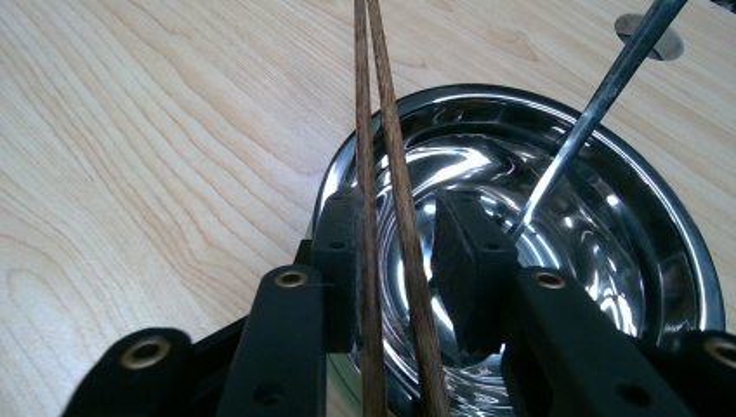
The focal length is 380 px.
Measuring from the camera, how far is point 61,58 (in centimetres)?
20.7

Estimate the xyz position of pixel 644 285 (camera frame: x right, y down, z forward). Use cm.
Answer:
(10.3, 2.9, 13.9)

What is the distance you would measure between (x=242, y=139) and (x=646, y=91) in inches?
10.01

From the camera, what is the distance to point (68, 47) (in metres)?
0.211

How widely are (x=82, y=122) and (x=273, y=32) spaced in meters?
0.117

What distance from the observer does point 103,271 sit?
157mm

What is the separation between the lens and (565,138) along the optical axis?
15.6cm

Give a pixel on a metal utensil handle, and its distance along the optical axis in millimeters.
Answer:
[599, 96], 149 millimeters

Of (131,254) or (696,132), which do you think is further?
(696,132)

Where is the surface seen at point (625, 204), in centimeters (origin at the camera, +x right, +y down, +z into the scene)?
(10.2, -0.2, 14.8)

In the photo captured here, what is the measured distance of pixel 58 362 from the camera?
0.141 metres

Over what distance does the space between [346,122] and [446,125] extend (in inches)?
2.63

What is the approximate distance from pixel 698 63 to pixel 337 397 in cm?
32.0

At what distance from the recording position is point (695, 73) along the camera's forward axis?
256 millimetres

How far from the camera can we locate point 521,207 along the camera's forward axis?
0.166 m

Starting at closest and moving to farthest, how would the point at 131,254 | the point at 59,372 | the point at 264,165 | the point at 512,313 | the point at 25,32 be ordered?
1. the point at 512,313
2. the point at 59,372
3. the point at 131,254
4. the point at 264,165
5. the point at 25,32

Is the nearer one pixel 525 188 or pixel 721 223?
pixel 525 188

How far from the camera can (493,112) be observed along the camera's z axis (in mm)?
158
